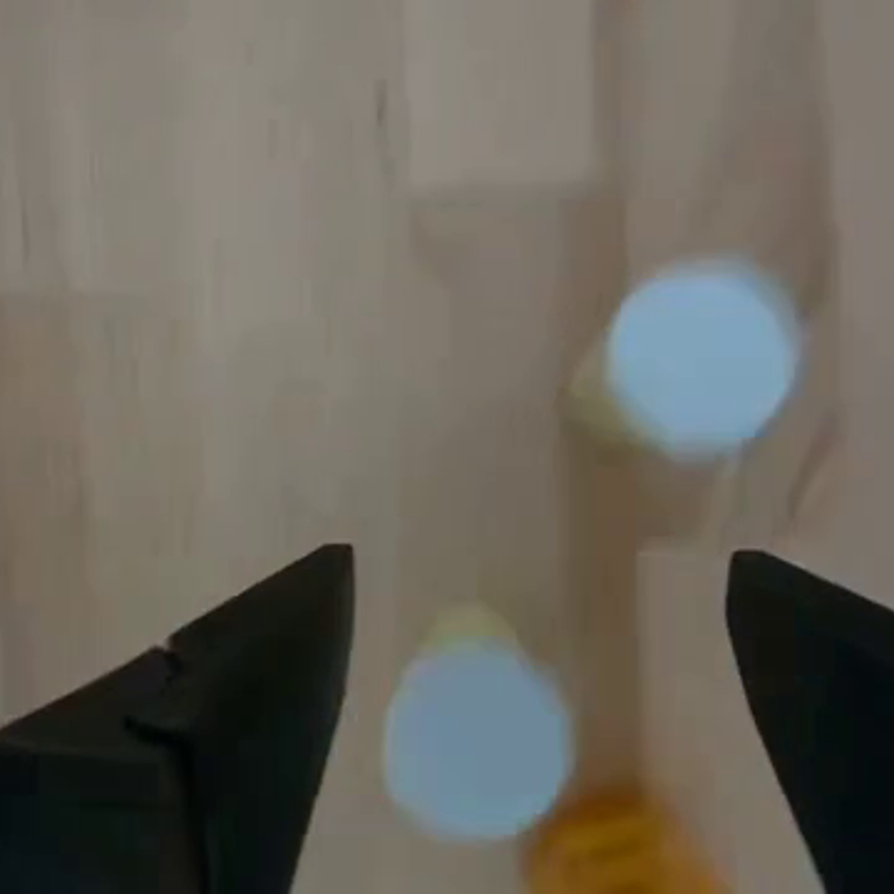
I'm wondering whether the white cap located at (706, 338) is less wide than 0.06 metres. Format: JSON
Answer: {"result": true}
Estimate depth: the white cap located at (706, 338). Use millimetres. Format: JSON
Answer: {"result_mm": 115}
